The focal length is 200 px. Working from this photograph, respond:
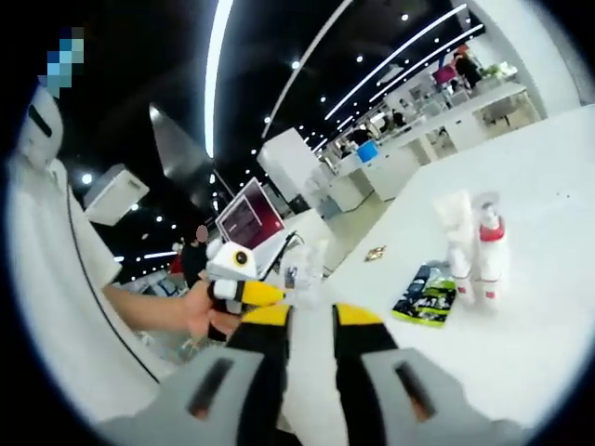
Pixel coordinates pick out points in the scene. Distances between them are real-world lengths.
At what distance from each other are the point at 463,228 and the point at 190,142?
0.67 m

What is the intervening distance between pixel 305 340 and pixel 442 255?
0.38 metres

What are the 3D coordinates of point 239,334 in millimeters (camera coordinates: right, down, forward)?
(-30, 49, 67)

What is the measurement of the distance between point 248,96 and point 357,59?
96.85 inches

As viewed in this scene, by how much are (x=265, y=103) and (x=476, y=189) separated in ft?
12.59

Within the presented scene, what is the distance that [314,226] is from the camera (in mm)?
2206

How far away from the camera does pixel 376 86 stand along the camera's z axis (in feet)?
15.03

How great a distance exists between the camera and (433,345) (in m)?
0.20

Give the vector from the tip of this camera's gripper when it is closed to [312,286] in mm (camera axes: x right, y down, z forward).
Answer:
(-10, 1, 26)

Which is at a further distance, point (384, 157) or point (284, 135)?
point (284, 135)

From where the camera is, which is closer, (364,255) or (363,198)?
(364,255)

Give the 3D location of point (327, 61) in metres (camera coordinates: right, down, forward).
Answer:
(0.330, -3.108, 2.946)

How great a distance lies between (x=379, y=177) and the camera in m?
2.88

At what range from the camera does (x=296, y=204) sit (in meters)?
5.06

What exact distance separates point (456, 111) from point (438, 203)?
8.718 feet

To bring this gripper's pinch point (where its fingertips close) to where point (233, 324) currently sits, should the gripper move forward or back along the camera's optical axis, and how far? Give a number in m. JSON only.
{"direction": "forward", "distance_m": 0.109}

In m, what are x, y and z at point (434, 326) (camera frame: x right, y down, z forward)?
(0.198, 0.175, 0.230)

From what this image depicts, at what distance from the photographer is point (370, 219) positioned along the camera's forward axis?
290.5cm

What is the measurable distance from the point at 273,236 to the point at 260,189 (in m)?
0.19

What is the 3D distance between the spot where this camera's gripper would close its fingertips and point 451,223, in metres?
0.19

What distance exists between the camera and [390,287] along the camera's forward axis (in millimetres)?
395

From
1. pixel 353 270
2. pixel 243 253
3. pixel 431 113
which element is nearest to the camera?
pixel 243 253

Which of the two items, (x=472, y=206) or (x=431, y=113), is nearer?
(x=472, y=206)

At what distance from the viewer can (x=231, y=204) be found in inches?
31.35

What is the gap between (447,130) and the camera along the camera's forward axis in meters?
1.60

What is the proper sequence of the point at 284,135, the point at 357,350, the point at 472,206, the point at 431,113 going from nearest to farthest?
the point at 357,350
the point at 472,206
the point at 431,113
the point at 284,135

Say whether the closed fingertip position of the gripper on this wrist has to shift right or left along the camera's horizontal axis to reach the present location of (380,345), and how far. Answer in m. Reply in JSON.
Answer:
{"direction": "right", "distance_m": 0.018}
